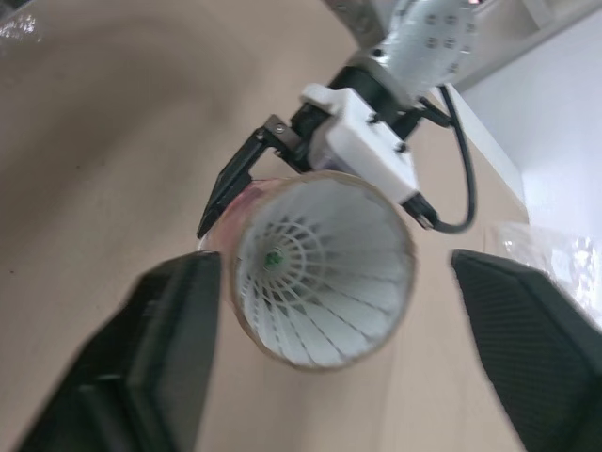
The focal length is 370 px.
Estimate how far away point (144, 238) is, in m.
0.217
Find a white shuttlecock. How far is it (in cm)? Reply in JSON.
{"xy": [310, 239], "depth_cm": 16.1}
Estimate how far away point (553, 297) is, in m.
0.067
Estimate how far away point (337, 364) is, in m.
0.131
